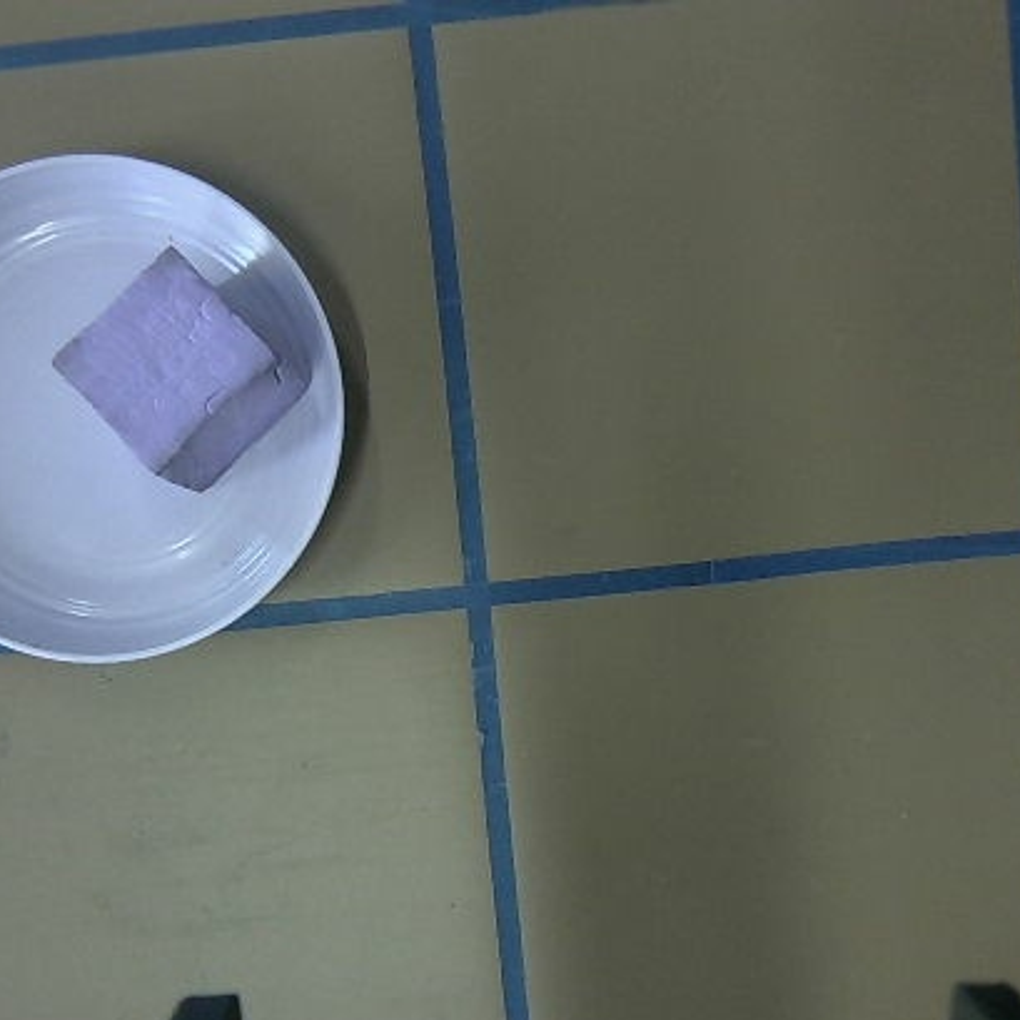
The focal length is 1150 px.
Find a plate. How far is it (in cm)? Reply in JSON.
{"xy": [6, 500], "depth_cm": 47.4}
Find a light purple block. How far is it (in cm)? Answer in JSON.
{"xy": [183, 380], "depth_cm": 41.4}
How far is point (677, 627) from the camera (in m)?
0.48
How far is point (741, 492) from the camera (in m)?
0.47
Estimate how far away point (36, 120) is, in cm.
47.0
